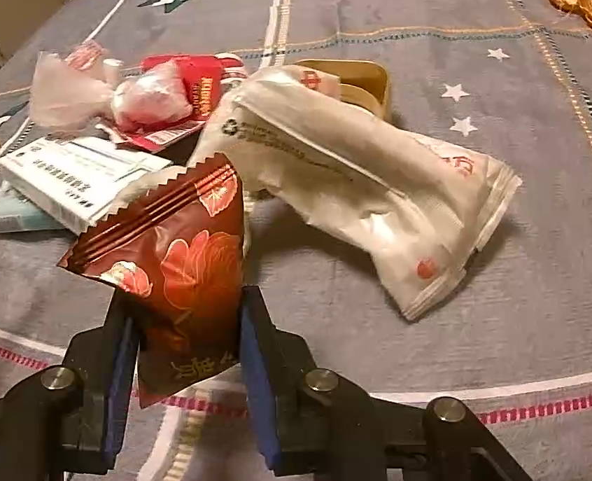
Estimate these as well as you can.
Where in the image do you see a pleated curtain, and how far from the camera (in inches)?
no pleated curtain in this image
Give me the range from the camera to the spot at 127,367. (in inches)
3.4
